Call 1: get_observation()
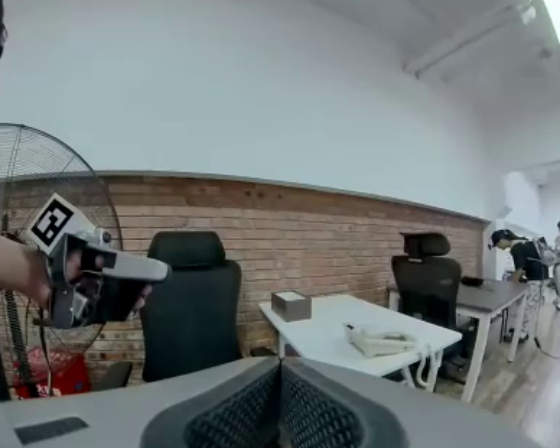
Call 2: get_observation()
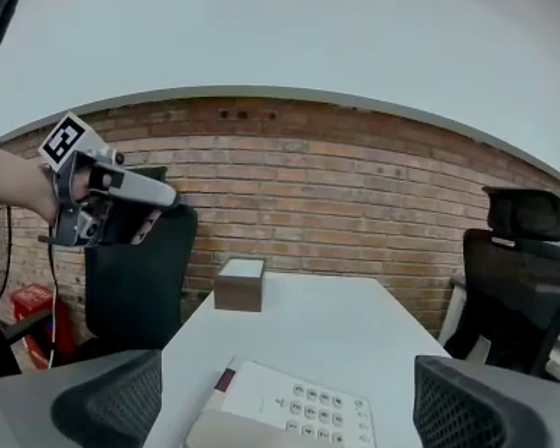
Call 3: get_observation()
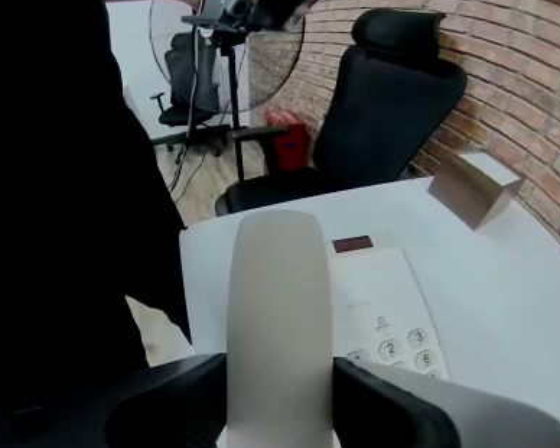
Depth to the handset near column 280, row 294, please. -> Judging by eye, the handset near column 280, row 294 is 3.7 inches from the camera.
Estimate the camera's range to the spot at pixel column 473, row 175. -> In camera coordinates, the spot at pixel column 473, row 175 has a depth of 12.3 inches.
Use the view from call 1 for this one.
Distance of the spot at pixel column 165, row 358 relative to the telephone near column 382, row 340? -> Straight-line distance, the telephone near column 382, row 340 to the spot at pixel column 165, row 358: 36.8 inches.
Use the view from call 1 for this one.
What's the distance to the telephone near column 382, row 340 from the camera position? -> From the lens, the telephone near column 382, row 340 is about 22.2 inches away.
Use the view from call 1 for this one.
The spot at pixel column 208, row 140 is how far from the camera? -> The spot at pixel column 208, row 140 lies at roughly 43.0 inches from the camera.
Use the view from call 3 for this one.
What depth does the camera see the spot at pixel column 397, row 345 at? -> The distance between the lens and the spot at pixel column 397, row 345 is 5.7 inches.
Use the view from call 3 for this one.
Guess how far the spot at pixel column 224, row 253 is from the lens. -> The depth of the spot at pixel column 224, row 253 is 11.0 inches.
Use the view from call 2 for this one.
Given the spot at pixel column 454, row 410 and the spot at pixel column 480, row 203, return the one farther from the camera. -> Measured from the camera, the farther of the spot at pixel column 454, row 410 and the spot at pixel column 480, row 203 is the spot at pixel column 480, row 203.
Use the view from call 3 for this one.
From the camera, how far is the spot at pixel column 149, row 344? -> The spot at pixel column 149, row 344 lies at roughly 39.1 inches from the camera.
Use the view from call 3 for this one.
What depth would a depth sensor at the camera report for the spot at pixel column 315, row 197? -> Seen from the camera, the spot at pixel column 315, row 197 lies at a depth of 14.8 inches.
